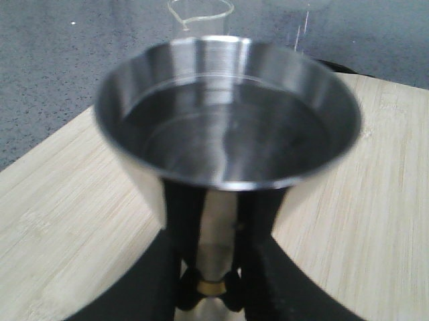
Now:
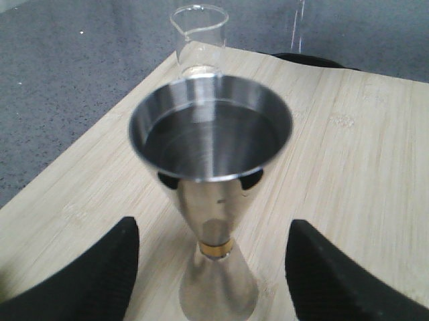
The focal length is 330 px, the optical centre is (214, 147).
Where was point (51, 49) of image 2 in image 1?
[38, 38]
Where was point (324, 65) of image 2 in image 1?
[336, 69]
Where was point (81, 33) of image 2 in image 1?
[72, 23]
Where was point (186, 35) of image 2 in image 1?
[185, 23]
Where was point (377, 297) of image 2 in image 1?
on the gripper
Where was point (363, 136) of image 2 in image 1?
[383, 149]
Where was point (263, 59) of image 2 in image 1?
hidden
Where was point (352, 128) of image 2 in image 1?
[369, 138]
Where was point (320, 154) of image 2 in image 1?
hidden
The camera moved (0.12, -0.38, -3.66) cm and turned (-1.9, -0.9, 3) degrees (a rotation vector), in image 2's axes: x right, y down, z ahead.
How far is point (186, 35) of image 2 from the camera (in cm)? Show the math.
Same point in image 1: (185, 23)
Lens distortion: small
Without the rotation = (185, 23) rotated by (1.9, 0.9, -3) degrees = (183, 12)
Parallax in y = 12 − 35 = -23 px
Pixels from centre = 12 − 147 = -135 px
Depth = (focal length × move down − pixels from centre × move ahead) ÷ parallax = (330 × (-0.38) − (-135) × (-3.66)) ÷ (-23) = (-125.4 − 494.1) ÷ (-23) = -619.5 ÷ (-23) = 26.9 cm
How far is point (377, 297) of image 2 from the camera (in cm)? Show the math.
Same point in image 1: it moves with the camera, so can't triangulate
Depth by eye ≈ 7.2 cm
